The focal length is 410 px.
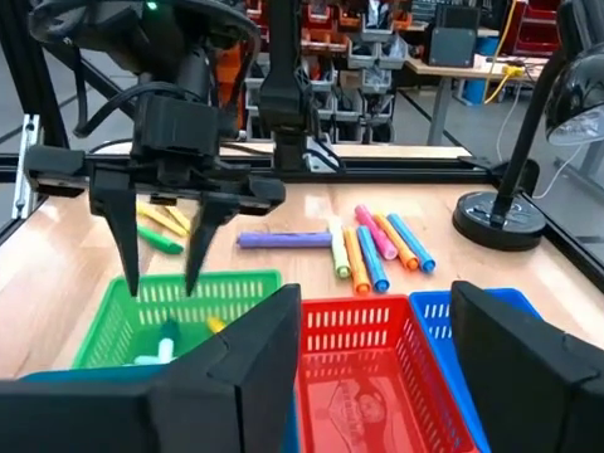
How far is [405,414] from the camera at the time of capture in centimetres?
32.2

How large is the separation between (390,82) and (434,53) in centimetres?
27.4

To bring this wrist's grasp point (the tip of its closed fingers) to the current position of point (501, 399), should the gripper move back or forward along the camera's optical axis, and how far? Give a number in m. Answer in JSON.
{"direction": "back", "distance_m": 0.032}

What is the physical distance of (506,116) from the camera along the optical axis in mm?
3638

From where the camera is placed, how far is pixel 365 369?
0.360 meters

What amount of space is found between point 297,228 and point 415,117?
3.233m

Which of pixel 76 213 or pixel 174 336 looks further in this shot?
pixel 76 213

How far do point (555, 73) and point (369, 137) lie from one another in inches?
74.64

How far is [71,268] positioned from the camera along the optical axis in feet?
1.579

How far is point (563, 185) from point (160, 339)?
3.019 meters

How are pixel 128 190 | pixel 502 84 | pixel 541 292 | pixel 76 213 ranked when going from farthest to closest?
pixel 502 84, pixel 76 213, pixel 541 292, pixel 128 190

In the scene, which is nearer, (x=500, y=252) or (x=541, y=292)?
(x=541, y=292)

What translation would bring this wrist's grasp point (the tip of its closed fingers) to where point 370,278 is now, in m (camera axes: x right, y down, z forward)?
(0.061, 0.041, 0.362)

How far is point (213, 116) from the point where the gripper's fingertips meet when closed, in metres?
0.209

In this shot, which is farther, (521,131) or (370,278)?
(521,131)

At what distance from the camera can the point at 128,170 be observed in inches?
11.58

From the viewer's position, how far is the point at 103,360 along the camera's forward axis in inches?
12.95

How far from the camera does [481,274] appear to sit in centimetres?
48.4

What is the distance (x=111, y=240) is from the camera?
0.531 meters

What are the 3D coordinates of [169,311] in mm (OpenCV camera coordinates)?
(-123, 79, 390)

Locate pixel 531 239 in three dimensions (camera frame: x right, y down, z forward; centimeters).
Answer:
(30.9, 1.8, 52.4)

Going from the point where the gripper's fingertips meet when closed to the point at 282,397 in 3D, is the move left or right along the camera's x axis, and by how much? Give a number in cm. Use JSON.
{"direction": "left", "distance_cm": 2.3}

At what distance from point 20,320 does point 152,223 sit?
0.635ft

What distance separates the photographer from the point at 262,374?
0.070 m

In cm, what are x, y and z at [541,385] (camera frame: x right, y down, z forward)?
(3.9, 2.6, 6.3)

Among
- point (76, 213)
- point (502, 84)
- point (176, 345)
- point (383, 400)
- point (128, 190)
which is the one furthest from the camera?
point (502, 84)

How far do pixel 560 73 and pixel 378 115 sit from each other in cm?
188.1
